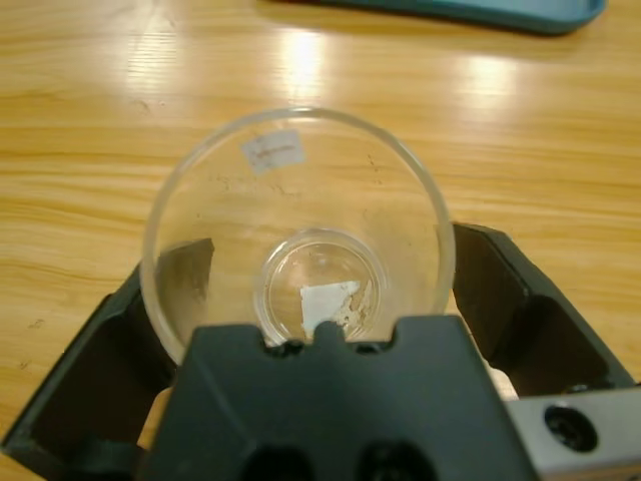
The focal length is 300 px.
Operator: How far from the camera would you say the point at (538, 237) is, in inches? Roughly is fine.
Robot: approximately 6 in
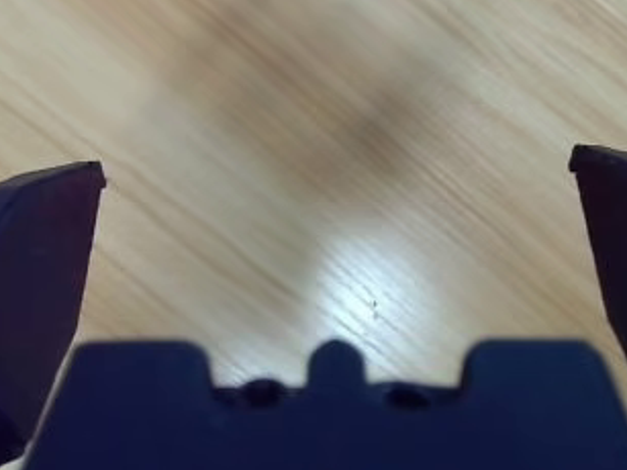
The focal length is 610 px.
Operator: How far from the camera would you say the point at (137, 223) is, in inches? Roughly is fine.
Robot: approximately 11 in
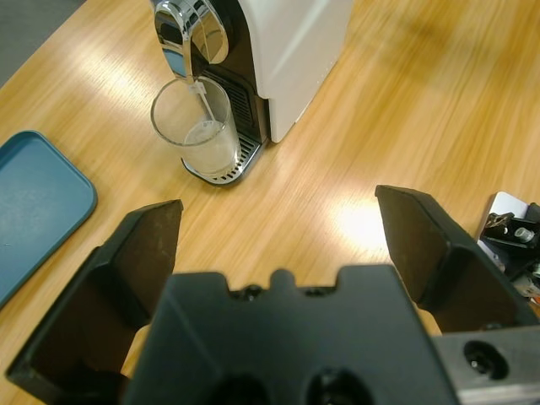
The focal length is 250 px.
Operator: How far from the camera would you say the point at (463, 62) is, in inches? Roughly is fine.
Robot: approximately 14 in
